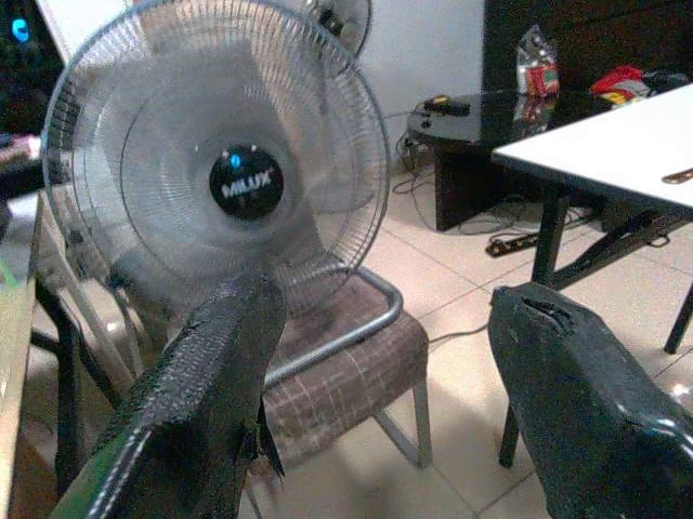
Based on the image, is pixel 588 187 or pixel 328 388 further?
pixel 328 388

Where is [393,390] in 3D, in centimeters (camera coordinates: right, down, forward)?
(7.1, 21.0, 71.5)

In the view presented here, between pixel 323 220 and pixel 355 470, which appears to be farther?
pixel 355 470

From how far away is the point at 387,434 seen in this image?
3.144 ft

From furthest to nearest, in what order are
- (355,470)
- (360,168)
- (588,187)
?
1. (355,470)
2. (360,168)
3. (588,187)

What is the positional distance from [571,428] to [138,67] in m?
0.525

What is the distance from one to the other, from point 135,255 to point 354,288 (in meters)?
0.387

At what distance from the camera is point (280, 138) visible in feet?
1.759

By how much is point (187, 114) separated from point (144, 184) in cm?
9.2

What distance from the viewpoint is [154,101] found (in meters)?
0.477

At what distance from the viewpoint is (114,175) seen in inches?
19.09

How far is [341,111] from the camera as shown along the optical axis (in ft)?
1.848

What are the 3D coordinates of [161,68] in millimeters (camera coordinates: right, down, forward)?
(-201, -206, 471)

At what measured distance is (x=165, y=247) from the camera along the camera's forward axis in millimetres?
524

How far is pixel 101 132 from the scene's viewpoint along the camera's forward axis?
0.472m

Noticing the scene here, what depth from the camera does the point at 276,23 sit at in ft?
1.659

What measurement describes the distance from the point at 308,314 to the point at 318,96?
366 mm

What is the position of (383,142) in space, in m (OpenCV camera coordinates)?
(0.047, -0.162, 0.604)

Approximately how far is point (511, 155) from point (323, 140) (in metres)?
0.235

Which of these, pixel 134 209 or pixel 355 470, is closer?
pixel 134 209

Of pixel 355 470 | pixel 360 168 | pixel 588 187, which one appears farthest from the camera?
pixel 355 470

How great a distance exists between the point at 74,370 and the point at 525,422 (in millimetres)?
732

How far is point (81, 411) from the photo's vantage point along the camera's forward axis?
23.76 inches
